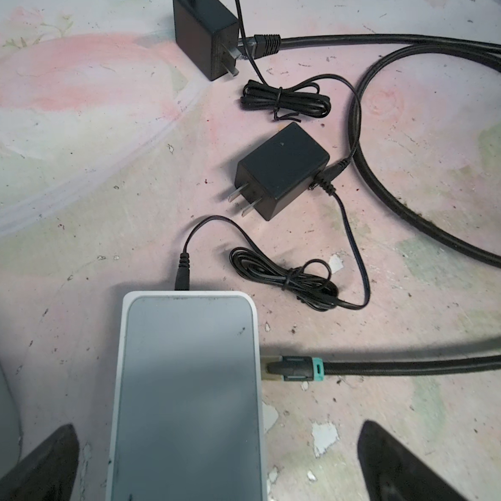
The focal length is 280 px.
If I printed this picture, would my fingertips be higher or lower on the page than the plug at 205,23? lower
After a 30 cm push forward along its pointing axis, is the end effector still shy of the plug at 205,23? no
